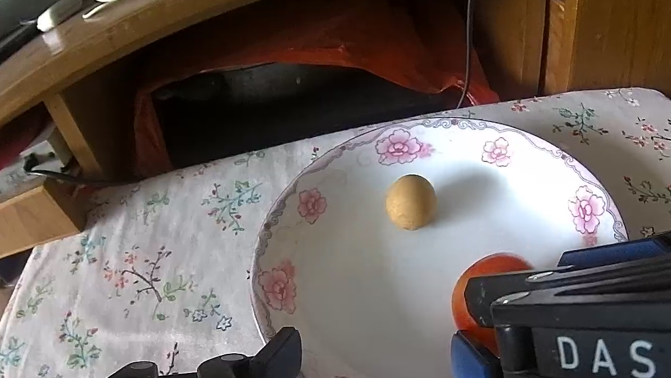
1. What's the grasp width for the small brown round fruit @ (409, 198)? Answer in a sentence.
From the image, the width of the small brown round fruit @ (409, 198) is estimated at 2.7 cm.
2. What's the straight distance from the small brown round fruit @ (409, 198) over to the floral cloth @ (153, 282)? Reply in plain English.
Straight-line distance, the small brown round fruit @ (409, 198) to the floral cloth @ (153, 282): 17.0 cm.
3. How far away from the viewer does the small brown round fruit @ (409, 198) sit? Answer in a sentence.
From the viewpoint of this photo, the small brown round fruit @ (409, 198) is 21.6 cm away.
